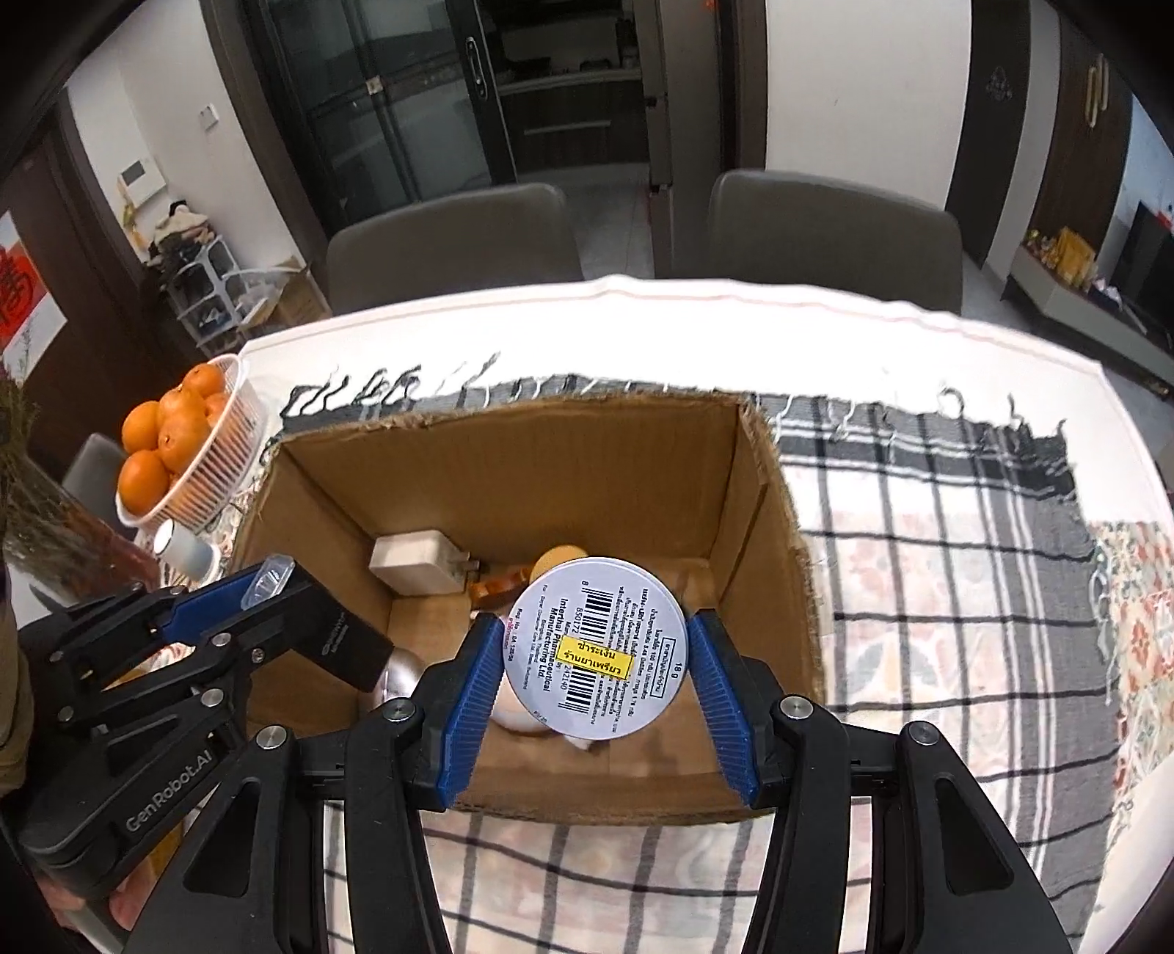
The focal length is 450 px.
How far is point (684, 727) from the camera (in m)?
0.233
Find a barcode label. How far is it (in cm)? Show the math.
Position in the image: (596, 610)
Endpoints: (589, 639), (599, 590)
Size in the image = √((599 − 589)² + (639 − 590)²) = 50 px
Real size ≈ 1.3 cm
Distance from the camera = focal length × real size ÷ size in the image = 450 × 1.3 ÷ 50 = 11.7 cm
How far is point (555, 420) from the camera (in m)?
0.181
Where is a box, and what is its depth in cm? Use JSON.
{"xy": [674, 485], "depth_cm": 21.7}
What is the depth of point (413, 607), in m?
0.287
